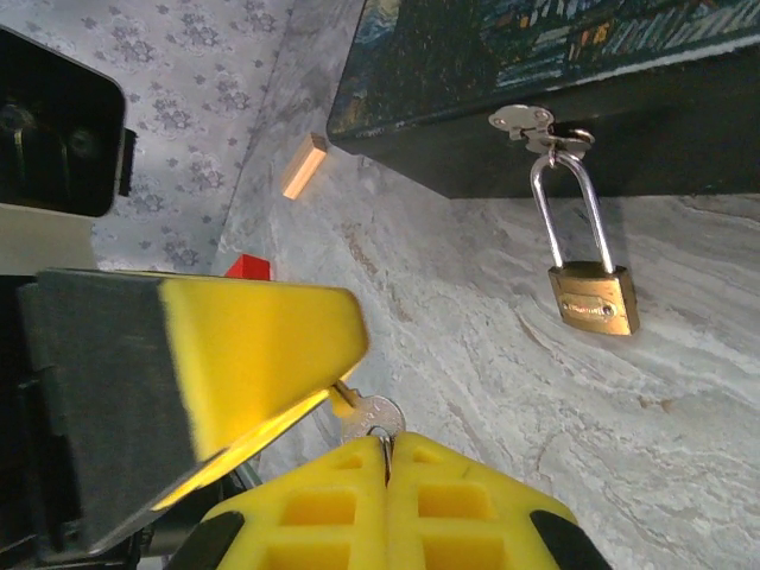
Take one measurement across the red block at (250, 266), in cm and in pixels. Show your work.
Real size ≈ 3.5 cm
Opposite edges: (233, 265), (269, 269)
Apparent size = sqrt((269 - 233)^2 + (269 - 265)^2) = 36 px
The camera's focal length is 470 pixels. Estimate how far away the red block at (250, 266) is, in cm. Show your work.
Distance from the camera = focal length * real size / apparent size = 470 * 3.5 / 36 = 45.7 cm
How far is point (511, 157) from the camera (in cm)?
18.4
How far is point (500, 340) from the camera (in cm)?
22.6
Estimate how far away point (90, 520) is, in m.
0.091
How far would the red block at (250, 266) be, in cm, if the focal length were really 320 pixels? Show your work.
Distance from the camera = focal length * real size / apparent size = 320 * 3.5 / 36 = 31.1 cm
